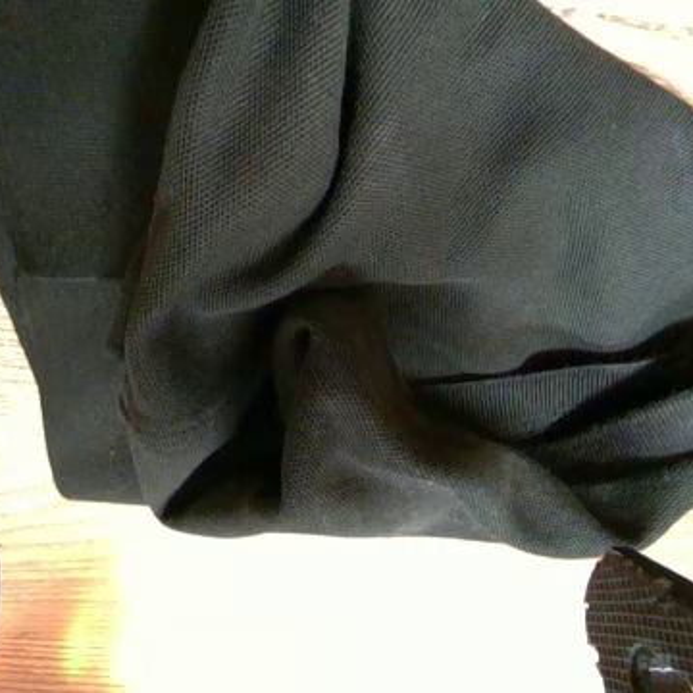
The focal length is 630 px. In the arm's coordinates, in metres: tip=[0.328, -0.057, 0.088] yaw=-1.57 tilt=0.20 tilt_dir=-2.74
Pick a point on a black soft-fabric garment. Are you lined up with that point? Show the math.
Black soft-fabric garment: at (424, 297)
Going straight down, the gripper lands at: (267, 261)
Error right in the picture ≈ 0.040 m
Error up in the picture ≈ -0.001 m
Picture right, in the arm's axes = (cos(yaw), sin(yaw)) = (cos(-1.57), sin(-1.57)) = (0.001, -1.000)
Picture up, in the arm's axes = (-sin(yaw), cos(yaw)) = (1.000, 0.001)
Move = error right × picture right + error up × picture up = 0.040 × (0.001, -1.000) + (-0.001) × (1.000, 0.001) = (-0.001, -0.040) m
Goal = tip + move = (0.328, -0.057) + (-0.001, -0.040) = (0.327, -0.097) m
Length of the move = √((-0.001)² + (-0.040)²) = 0.040 m
Lined up (within 0.02 m)? 0.040 ≥ 0.02, so no
